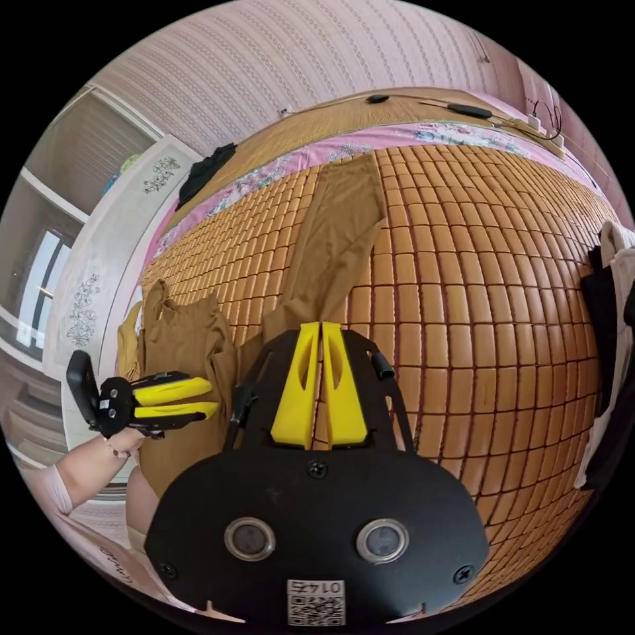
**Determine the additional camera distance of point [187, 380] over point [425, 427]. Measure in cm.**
9.3 centimetres

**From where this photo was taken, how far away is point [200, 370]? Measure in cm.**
26.0 centimetres

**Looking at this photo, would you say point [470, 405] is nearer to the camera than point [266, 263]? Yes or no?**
Yes

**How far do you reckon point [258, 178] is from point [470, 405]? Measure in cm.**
65.2 centimetres

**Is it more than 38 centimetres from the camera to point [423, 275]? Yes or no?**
No

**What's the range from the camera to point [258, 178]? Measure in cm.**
42.4 centimetres

